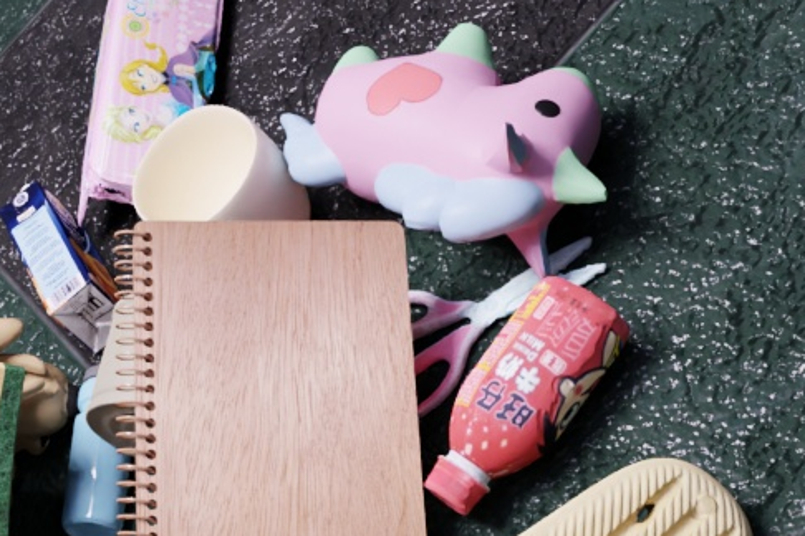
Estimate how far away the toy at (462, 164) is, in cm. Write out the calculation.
Opposite edges: (324, 82), (605, 197)
Real size ≈ 18.6 cm
Apparent size = √((605 - 324)² + (197 - 82)²) = 304 px
Focal length ≈ 1520 px
Distance from the camera = focal length × real size / apparent size = 1520 × 18.6 / 304 = 93.0 cm
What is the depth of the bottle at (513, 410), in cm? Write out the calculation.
Opposite edges: (594, 295), (443, 503)
Real size ≈ 14.3 cm
Apparent size = √((594 - 443)² + (503 - 295)²) = 257 px
Distance from the camera = focal length × real size / apparent size = 1520 × 14.3 / 257 = 84.6 cm
